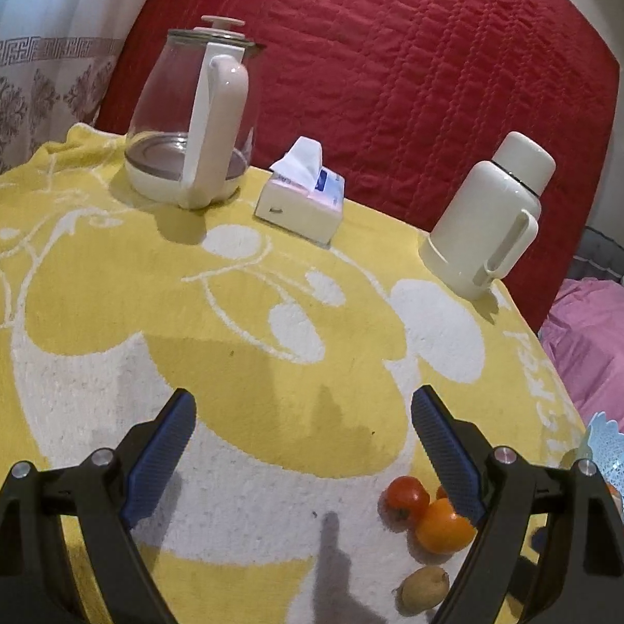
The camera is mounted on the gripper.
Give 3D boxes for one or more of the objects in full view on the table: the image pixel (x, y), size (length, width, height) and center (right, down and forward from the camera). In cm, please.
- red tomato: [405, 496], [3.0, 1.9, 2.4], [5.4, 11.5, 16.2] cm

